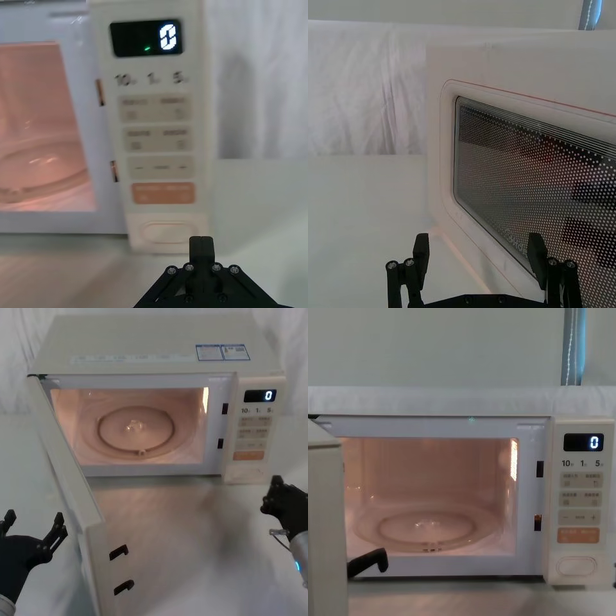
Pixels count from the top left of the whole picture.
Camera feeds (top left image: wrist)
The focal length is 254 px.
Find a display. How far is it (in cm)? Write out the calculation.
Location: (145, 38)
Opposite edges: (111, 40), (182, 36)
Size in pixels = √((182 - 111)² + (40 - 36)²) = 71 px
Real size ≈ 5.1 cm
Depth = focal length × real size / size in pixels = 254 × 5.1 / 71 = 18.2 cm
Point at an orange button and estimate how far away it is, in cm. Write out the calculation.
Location: (163, 193)
Opposite edges: (132, 193), (194, 193)
Size in pixels = 194 - 132 = 62 px
Real size ≈ 5.8 cm
Depth = focal length × real size / size in pixels = 254 × 5.8 / 62 = 23.8 cm
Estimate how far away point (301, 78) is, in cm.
50.3
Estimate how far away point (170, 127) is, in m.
0.207
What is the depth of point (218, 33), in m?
0.485
